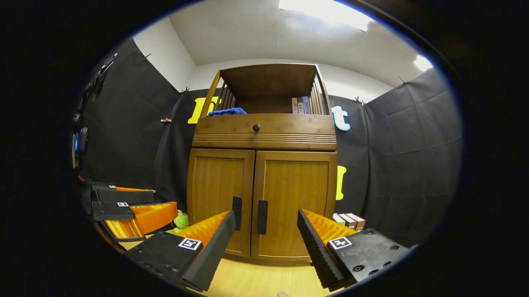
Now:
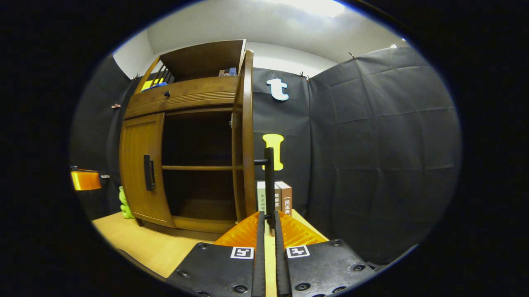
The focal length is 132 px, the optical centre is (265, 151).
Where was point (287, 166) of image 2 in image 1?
[347, 196]
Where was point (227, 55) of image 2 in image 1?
[297, 81]
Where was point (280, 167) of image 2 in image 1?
[340, 197]
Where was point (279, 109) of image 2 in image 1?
[342, 138]
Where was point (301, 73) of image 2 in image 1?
[357, 98]
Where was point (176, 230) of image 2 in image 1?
[238, 257]
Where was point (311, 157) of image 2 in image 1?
[368, 187]
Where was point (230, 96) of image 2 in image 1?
[331, 141]
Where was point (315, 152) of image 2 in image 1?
[373, 182]
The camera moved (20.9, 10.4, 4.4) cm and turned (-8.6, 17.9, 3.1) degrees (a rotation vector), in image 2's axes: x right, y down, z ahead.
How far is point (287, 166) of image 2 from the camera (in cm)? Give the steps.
Match in image 1: (347, 196)
Lens distortion: too large to triangulate
Depth by eye: about 110.8 cm
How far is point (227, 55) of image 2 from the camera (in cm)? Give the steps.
Match in image 1: (297, 81)
Lens distortion: too large to triangulate
Depth by eye: about 65.7 cm
